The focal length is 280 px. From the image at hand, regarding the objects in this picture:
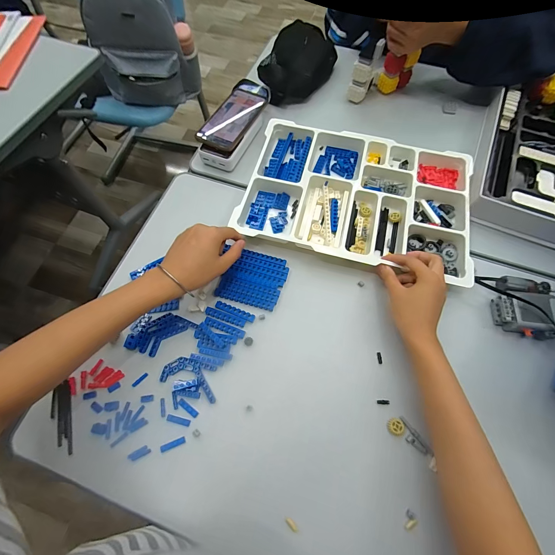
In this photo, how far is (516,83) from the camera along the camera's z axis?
0.561 metres

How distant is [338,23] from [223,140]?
0.549 meters

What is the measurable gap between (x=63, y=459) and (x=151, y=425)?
113mm

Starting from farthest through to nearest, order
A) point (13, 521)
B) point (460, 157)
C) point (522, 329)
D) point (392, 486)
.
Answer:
point (460, 157)
point (522, 329)
point (392, 486)
point (13, 521)

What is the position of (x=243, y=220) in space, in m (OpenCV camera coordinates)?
(-0.058, -0.096, 0.476)

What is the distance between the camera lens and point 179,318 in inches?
16.77

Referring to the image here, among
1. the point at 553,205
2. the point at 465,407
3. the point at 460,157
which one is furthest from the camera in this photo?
the point at 460,157

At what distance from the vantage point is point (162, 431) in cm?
37.7

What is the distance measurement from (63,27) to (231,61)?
3.228 feet

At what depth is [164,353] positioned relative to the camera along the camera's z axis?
41.0 centimetres

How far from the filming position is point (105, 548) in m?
0.249

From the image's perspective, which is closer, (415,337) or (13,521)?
(13,521)

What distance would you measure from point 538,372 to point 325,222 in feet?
1.204

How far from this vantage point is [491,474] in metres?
0.279

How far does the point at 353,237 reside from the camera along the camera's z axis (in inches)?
18.24

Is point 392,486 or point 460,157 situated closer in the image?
point 392,486

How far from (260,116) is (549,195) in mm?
521

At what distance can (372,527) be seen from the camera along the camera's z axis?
333 mm

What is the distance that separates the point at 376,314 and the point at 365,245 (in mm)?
114

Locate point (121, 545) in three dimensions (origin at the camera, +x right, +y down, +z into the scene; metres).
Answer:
(-0.144, 0.246, 0.260)

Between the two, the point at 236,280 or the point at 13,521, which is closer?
the point at 13,521

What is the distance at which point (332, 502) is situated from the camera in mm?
346

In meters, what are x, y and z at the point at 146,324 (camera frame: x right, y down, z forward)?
(-0.196, 0.070, 0.423)
